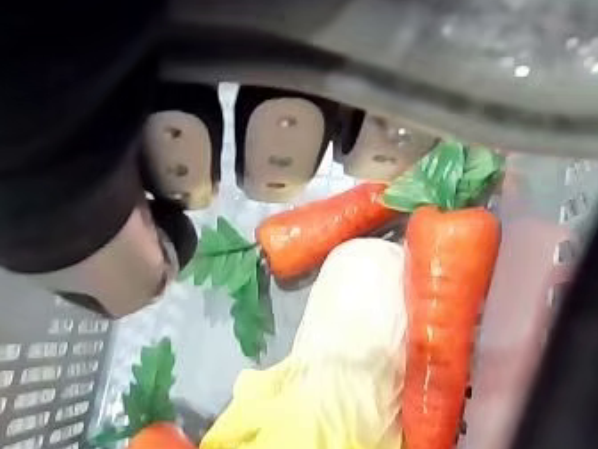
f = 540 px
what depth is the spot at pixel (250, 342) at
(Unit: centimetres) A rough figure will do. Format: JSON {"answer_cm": 34}
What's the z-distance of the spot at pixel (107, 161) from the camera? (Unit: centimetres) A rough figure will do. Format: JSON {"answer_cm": 7}
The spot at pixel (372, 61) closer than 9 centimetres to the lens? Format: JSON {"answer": true}
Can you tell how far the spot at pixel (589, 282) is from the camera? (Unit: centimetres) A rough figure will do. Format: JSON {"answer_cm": 12}
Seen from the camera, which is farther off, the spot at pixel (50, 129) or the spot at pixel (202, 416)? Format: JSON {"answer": "spot at pixel (202, 416)"}
